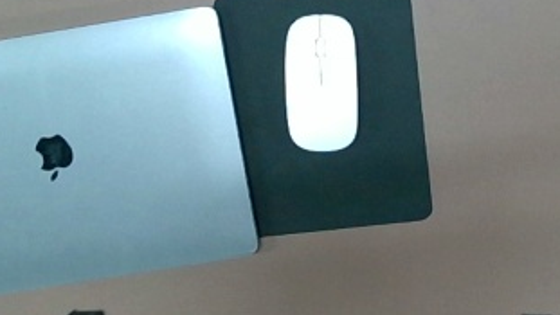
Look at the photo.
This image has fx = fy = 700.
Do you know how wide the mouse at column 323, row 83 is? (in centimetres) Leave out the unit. 6
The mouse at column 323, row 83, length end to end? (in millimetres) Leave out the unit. 114
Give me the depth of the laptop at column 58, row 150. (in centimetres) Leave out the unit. 58
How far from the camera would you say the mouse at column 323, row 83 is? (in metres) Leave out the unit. 0.58
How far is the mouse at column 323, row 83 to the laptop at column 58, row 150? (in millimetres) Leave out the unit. 227
